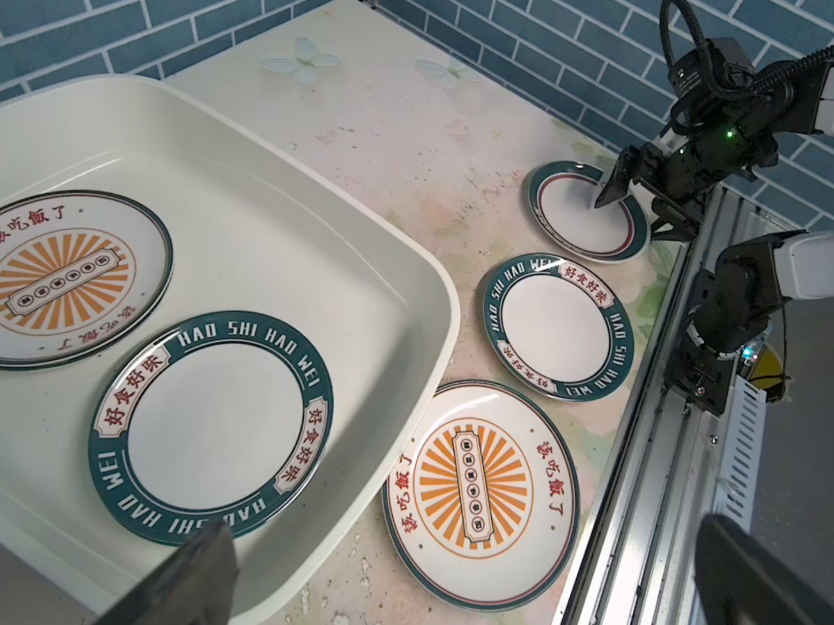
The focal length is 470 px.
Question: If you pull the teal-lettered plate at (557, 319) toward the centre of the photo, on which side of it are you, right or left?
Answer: left

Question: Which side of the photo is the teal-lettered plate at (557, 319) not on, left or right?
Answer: left

